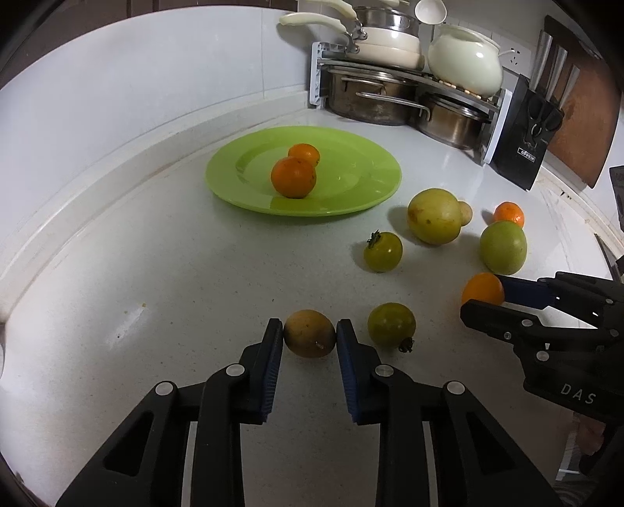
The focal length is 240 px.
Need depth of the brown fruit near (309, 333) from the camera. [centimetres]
11.4 centimetres
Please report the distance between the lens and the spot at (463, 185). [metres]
0.280 metres
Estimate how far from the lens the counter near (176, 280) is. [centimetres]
16.3 centimetres
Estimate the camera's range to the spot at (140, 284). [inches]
6.3 inches
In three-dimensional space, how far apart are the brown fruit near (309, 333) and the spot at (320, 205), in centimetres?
12.0 centimetres
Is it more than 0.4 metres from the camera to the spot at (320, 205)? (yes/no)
no
